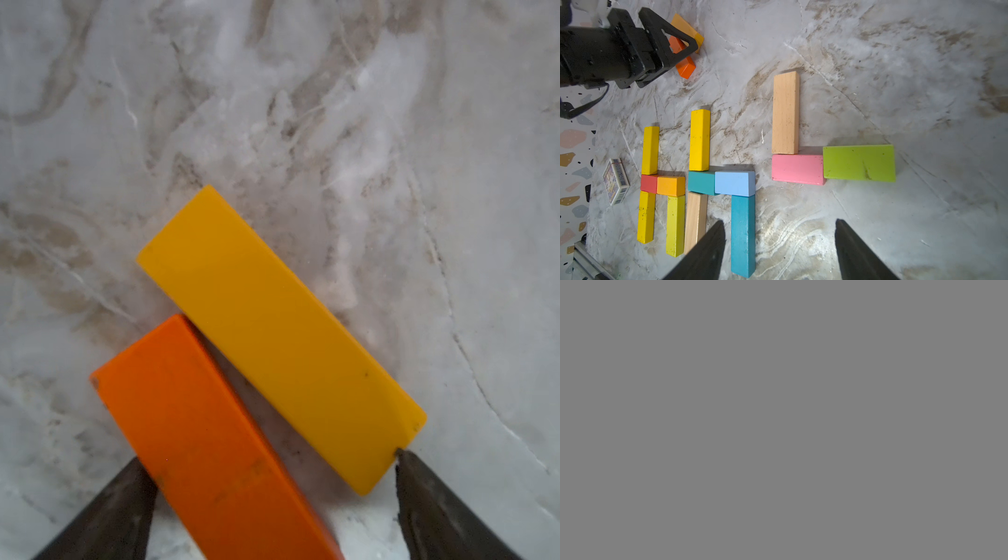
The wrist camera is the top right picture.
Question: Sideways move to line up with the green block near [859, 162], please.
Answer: right by 2.8 inches

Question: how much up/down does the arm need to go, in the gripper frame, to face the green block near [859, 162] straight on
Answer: up by 0.2 inches

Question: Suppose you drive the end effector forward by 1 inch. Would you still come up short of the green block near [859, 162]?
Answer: yes

